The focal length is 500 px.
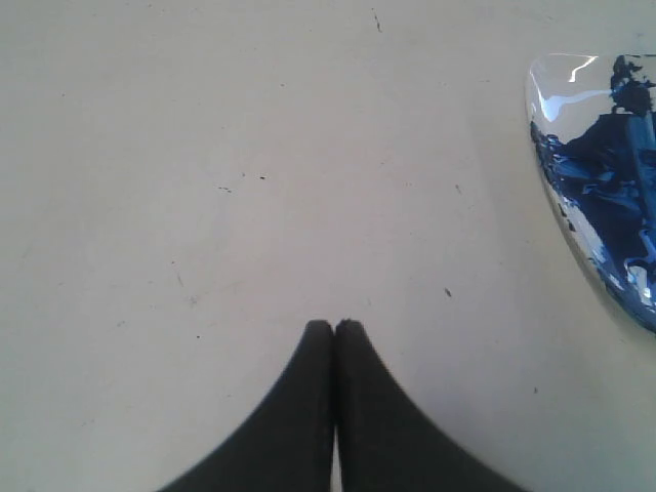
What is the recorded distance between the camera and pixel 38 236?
28.9cm

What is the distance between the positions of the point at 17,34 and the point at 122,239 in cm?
27.4

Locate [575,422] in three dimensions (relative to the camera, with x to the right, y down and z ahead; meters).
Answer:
(0.105, 0.085, 0.216)

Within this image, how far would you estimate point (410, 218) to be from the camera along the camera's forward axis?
293 millimetres

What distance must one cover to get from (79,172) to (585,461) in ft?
1.03

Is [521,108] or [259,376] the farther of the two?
[521,108]

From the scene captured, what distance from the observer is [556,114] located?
0.33 m

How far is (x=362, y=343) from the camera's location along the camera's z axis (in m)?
0.10

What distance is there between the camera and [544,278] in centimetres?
26.4

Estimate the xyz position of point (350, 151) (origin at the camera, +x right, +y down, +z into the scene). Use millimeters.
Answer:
(15, -47, 333)

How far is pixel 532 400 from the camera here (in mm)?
222

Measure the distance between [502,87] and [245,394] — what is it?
0.29 m

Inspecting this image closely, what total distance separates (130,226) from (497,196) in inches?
8.52

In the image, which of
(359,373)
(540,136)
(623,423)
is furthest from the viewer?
(540,136)

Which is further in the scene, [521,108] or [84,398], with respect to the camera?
[521,108]

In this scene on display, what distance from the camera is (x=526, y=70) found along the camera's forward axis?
39.2 cm

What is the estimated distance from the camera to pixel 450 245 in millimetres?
279

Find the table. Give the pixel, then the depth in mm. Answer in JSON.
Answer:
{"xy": [205, 154], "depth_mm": 334}
